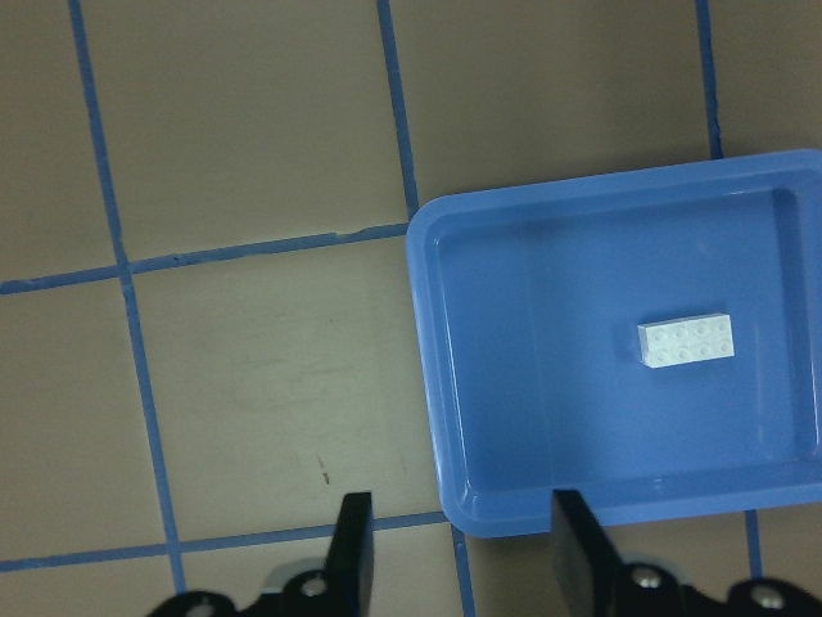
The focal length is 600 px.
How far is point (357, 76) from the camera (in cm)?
46.8
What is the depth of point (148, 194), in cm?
48.1
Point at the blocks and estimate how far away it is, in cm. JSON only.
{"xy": [686, 339], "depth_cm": 45.4}
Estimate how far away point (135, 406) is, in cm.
49.6
